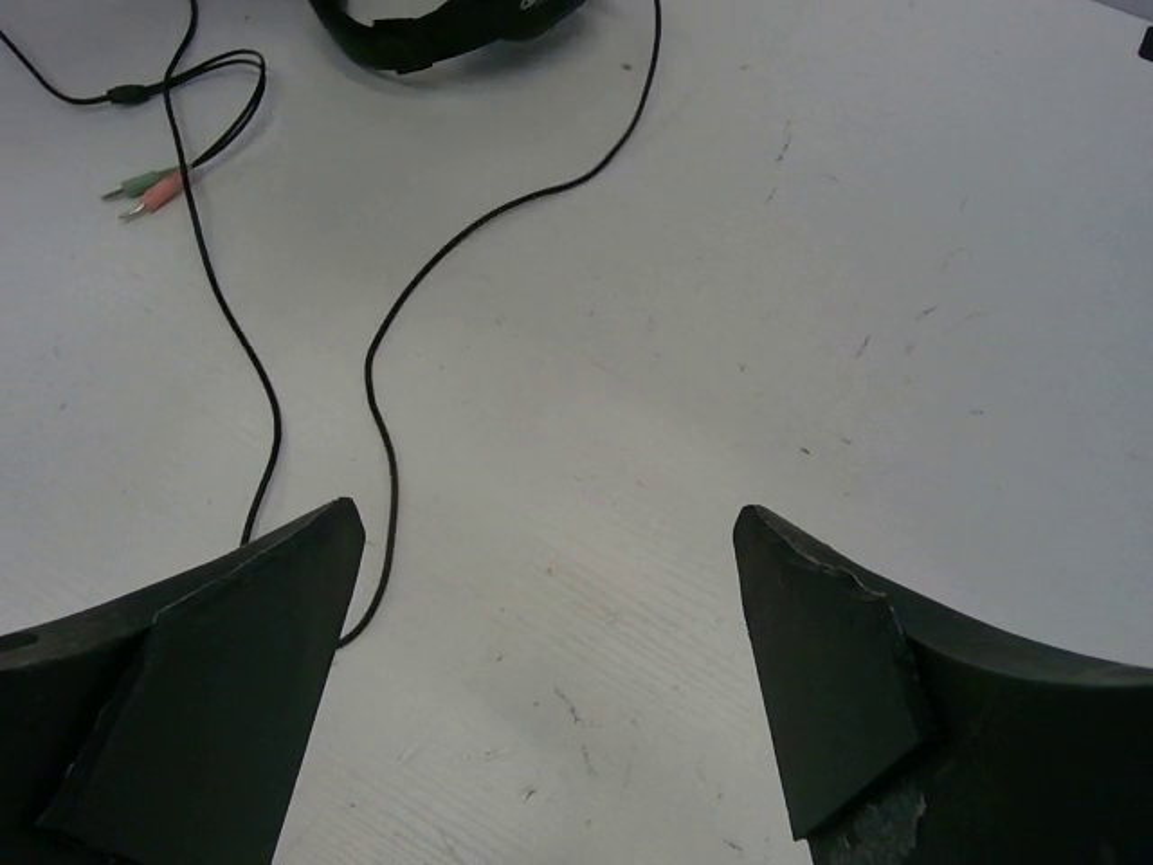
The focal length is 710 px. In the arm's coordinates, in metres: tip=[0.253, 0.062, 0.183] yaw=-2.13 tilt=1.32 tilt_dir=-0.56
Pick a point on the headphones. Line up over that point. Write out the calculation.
Headphones: pixel (402, 45)
Going straight down, the gripper lands at: (554, 645)
Offset right in the picture ≈ -0.095 m
Offset up in the picture ≈ 0.327 m
Picture right, in the arm's axes = (cos(yaw), sin(yaw)) = (cos(-2.13), sin(-2.13)) = (-0.531, -0.848)
Picture up, in the arm's axes = (-sin(yaw), cos(yaw)) = (0.848, -0.531)
Move = offset right × picture right + offset up × picture up = -0.095 × (-0.531, -0.848) + 0.327 × (0.848, -0.531) = (0.328, -0.093) m
New position = tip + move = (0.253, 0.062) + (0.328, -0.093) = (0.581, -0.031) m
Length of the move = √(0.328² + (-0.093)²) = 0.341 m
Already lined up (within 0.02 m)? 0.341 ≥ 0.02, so no
